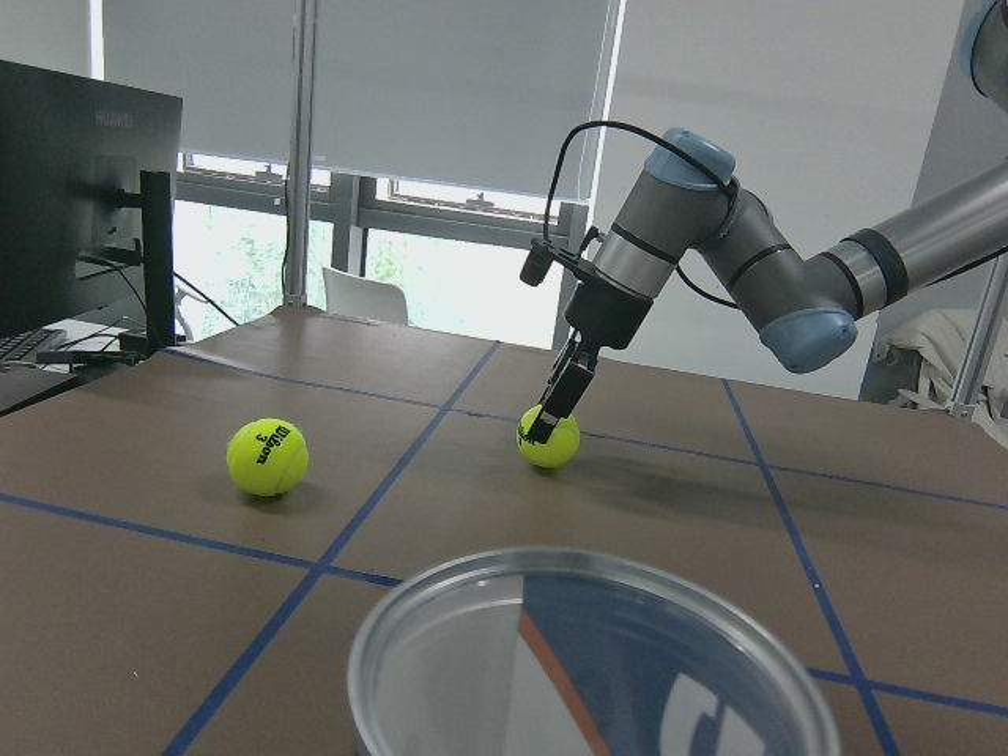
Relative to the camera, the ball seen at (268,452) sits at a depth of 62.5 cm.
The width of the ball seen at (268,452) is 6.7 cm.
